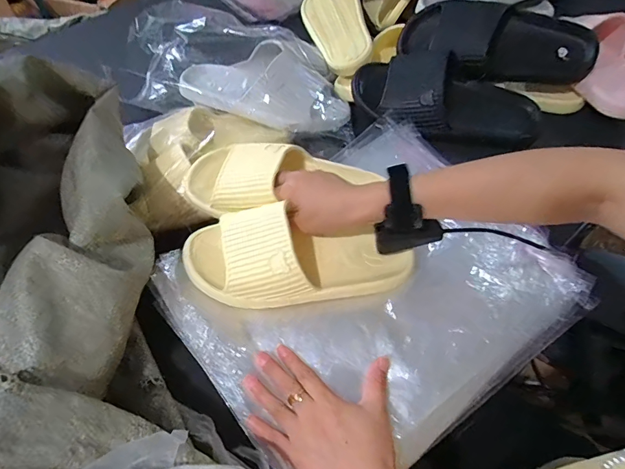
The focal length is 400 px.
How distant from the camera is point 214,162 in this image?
0.50m

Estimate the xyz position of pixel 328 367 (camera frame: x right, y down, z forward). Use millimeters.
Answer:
(16, 138, 402)

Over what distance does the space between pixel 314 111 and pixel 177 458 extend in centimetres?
47.7

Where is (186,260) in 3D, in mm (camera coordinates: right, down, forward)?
(-138, 29, 424)

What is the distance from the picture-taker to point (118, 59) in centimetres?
103.6

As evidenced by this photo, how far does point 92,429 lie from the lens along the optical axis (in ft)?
0.92

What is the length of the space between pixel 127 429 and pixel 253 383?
0.415 feet

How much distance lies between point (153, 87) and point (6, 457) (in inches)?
24.13

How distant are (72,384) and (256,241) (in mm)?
206

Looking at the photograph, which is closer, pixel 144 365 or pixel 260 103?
pixel 144 365

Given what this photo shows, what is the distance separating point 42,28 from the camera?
3.410 feet

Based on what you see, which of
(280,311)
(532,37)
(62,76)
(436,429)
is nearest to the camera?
(436,429)

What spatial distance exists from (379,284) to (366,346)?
0.07m

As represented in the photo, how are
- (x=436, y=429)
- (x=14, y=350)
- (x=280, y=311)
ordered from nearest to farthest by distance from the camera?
(x=14, y=350), (x=436, y=429), (x=280, y=311)

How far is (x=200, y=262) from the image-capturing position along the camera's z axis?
43.2 centimetres

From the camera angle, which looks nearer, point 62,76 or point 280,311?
point 280,311

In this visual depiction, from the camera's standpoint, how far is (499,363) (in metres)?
0.40

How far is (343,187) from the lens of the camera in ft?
1.35

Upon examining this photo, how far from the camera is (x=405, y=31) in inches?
26.42

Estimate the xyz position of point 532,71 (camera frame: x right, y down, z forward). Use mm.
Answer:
(339, -250, 642)

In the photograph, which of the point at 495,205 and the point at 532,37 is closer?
the point at 495,205

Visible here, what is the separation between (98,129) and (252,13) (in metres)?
0.55

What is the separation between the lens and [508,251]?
0.47 meters
